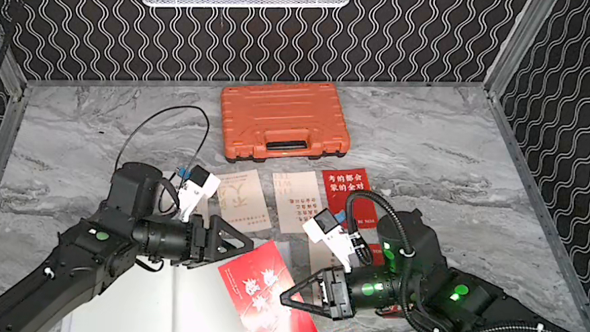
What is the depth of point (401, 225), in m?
0.588
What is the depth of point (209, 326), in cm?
85.3
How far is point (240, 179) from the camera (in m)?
1.055
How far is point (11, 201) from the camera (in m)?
1.027
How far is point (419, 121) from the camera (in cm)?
116.7
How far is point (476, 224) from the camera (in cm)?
99.9
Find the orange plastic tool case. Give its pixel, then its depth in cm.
(270, 123), 110.4 cm
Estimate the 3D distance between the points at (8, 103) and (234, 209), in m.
0.661
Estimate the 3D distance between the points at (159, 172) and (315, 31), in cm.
63.0
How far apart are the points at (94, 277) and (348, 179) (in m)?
0.634
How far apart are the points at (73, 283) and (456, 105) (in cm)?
98.4
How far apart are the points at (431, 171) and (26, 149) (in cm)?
88.5
